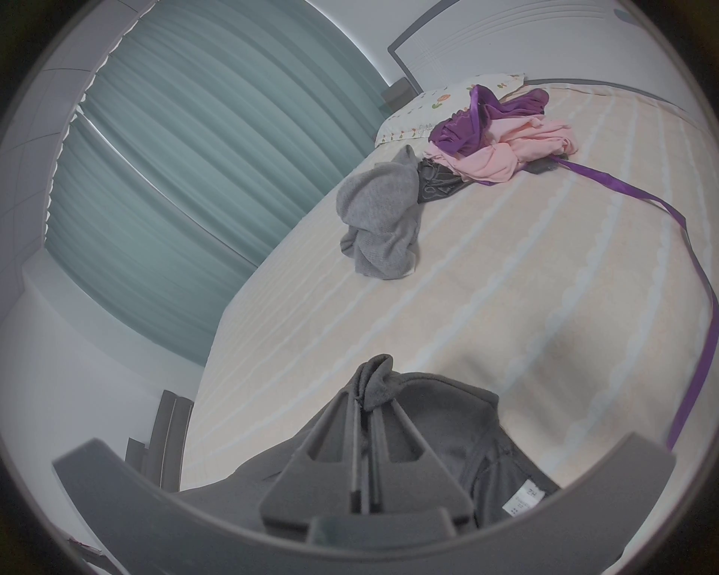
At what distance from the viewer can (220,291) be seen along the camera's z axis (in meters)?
1.531

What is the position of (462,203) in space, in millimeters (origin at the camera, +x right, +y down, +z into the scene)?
(174, -140, 285)

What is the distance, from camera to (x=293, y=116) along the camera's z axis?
100.4cm

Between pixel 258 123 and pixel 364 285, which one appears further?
pixel 258 123

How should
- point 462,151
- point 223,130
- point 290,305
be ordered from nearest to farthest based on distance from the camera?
point 462,151
point 290,305
point 223,130

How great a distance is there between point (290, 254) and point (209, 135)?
3.772ft

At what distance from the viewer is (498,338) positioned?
0.510ft

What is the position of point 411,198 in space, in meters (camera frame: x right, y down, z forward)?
(0.093, -0.155, 0.317)

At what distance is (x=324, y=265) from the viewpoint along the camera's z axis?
19.57 inches

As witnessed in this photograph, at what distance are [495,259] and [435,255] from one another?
0.086 meters

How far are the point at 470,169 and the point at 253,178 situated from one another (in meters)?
1.400

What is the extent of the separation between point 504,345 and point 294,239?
0.954m

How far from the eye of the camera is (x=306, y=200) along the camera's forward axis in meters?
1.342

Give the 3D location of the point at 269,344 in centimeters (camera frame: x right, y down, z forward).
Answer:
(-22.6, 14.7, 45.7)

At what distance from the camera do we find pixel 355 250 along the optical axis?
0.349 metres

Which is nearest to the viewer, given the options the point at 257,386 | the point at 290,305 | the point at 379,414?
the point at 379,414

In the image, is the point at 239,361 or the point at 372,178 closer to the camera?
the point at 372,178

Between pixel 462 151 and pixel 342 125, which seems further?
pixel 342 125

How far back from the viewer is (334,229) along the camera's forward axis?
0.601 m

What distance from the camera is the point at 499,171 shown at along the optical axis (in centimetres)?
23.8

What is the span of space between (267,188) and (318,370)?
1.382 m

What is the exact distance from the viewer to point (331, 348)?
0.978ft

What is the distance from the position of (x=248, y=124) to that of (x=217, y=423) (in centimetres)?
161.3
